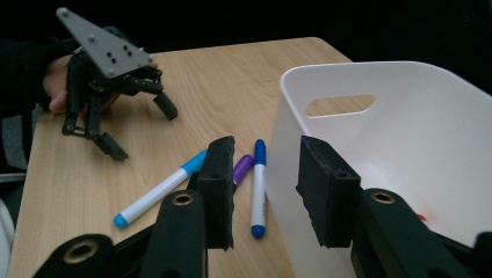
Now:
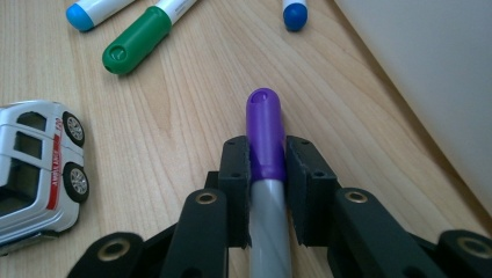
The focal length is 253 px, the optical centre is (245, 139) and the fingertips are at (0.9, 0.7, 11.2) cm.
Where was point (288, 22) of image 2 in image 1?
[253, 234]
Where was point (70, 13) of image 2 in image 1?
[115, 220]
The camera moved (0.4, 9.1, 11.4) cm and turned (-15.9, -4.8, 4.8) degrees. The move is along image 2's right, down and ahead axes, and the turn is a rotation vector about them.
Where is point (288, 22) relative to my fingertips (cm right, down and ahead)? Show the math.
Match in image 1: (253, 234)
Lens distortion: small
Without the rotation = (253, 234) rotated by (15.9, 4.8, -4.8) degrees = (278, 158)
Shift in y = 158 - 22 = 136 px
Pixels from centre = 158 - 139 = 19 px
Depth = (focal length · move down - pixels from centre · move ahead) / shift = (253 · 9.1 - 19 · 11.4) / 136 = (2302.3 - 216.6) / 136 = 2085.7 / 136 = 15.3 cm
Right of the camera = (x - centre x) · depth / focal length = (288 - 245) · 15.3 / 253 = 2.6 cm
Down from the camera = (y - centre y) · depth / focal length = (22 - 139) · 15.3 / 253 = -7.1 cm
From the fingertips = (right, down, depth) - fingertips = (2.6, -7.1, 15.3) - (0.9, 0.7, 11.2) = (1.7, -7.8, 4.1) cm
Would the fingertips close on that exact spot? no
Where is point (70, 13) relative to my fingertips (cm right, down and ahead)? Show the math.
Match in image 1: (115, 220)
Lens distortion: small
Without the rotation = (115, 220) rotated by (15.9, 4.8, -4.8) degrees = (150, 154)
Shift in y = 154 - 13 = 141 px
Pixels from centre = 154 - 139 = 15 px
Depth = (focal length · move down - pixels from centre · move ahead) / shift = (253 · 9.1 - 15 · 11.4) / 141 = (2302.3 - 171) / 141 = 2131.3 / 141 = 15.1 cm
Right of the camera ≈ -10.6 cm
Down from the camera ≈ -7.6 cm
From the fingertips = (right, down, depth) - fingertips = (-10.6, -7.6, 15.1) - (0.9, 0.7, 11.2) = (-11.5, -8.3, 3.9) cm
Would the fingertips close on that exact spot? no
